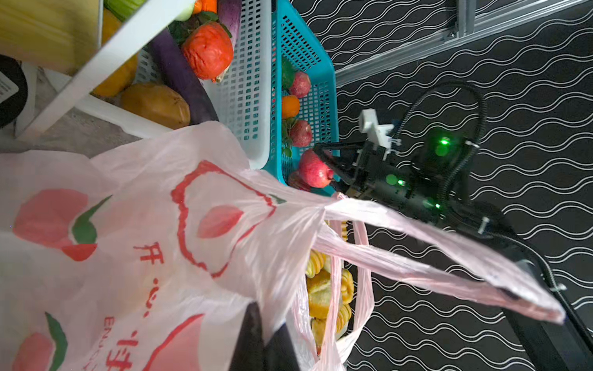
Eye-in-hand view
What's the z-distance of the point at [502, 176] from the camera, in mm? Approximately 644 millimeters.
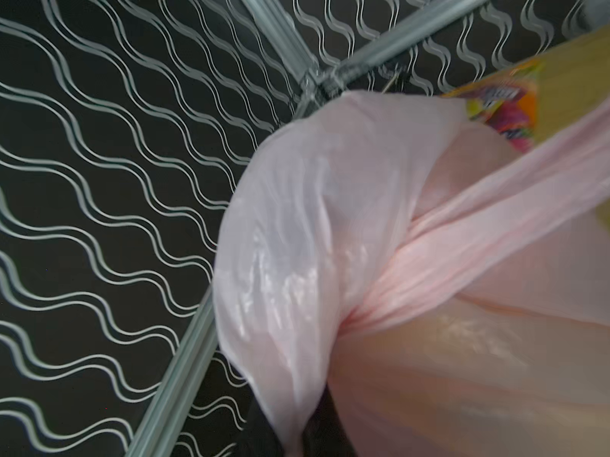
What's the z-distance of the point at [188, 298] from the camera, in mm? Approximately 306 millimeters.
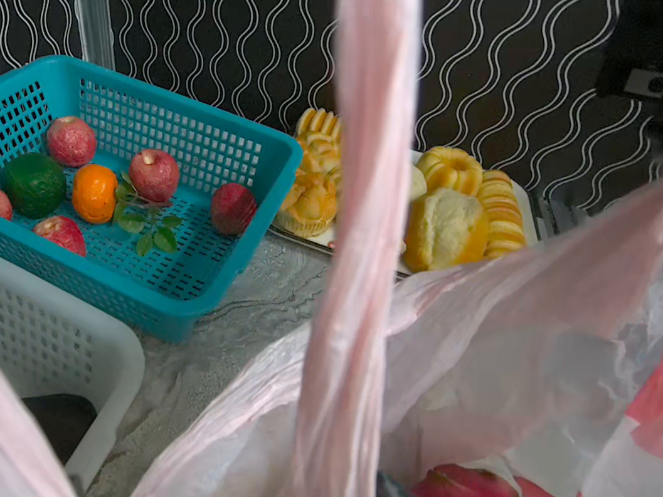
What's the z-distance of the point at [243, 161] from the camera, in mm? Approximately 488 millimeters.
